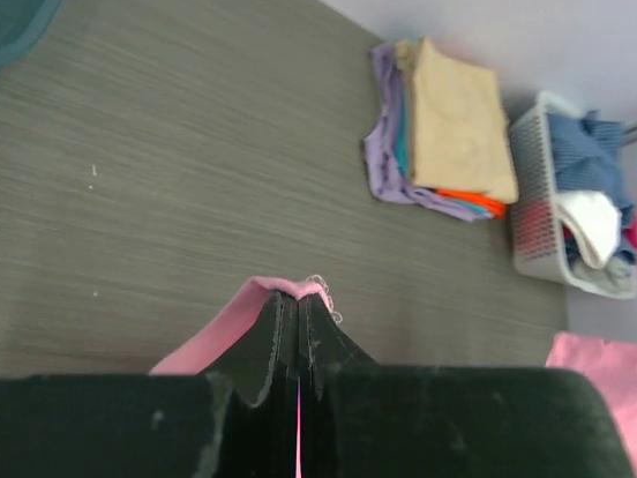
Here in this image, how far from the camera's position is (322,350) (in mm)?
89

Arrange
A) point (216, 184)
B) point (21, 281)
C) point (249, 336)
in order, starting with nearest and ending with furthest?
point (249, 336) → point (21, 281) → point (216, 184)

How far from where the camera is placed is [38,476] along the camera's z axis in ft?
0.096

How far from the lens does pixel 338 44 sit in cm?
66.8

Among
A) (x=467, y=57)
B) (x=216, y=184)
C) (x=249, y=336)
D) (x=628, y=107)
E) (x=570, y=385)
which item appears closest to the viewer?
(x=570, y=385)

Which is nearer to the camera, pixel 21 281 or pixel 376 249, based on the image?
pixel 21 281

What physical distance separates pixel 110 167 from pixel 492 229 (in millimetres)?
617

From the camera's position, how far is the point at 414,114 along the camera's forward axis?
0.639 m

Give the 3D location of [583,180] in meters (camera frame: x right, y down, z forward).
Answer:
(0.424, -0.093, 0.732)

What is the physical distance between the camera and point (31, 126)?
0.403 m

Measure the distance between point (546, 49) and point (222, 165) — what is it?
1.858ft

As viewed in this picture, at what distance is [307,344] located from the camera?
9.2cm

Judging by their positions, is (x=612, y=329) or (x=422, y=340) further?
(x=612, y=329)

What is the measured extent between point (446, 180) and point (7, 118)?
0.529m

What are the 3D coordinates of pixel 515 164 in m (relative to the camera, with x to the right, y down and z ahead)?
(0.349, -0.132, 0.811)

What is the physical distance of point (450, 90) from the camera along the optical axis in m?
0.681

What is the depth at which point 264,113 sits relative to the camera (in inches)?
22.05

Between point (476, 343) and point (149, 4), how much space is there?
63.5 centimetres

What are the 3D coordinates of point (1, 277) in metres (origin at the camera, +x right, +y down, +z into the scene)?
(-0.263, 0.032, 0.365)

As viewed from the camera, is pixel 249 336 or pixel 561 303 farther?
pixel 561 303

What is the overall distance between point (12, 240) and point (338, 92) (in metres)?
0.446

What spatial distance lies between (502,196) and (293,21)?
0.416 metres

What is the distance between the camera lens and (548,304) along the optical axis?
0.845 meters
